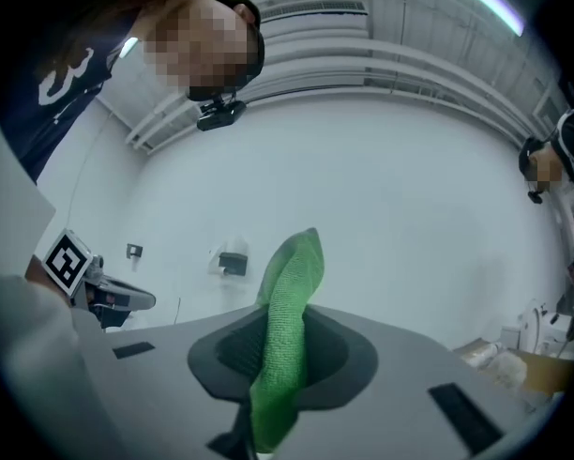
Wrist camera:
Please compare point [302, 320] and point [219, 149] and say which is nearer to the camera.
point [302, 320]
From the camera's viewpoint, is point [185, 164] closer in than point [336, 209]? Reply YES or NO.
NO
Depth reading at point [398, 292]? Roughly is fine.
approximately 0.50 m
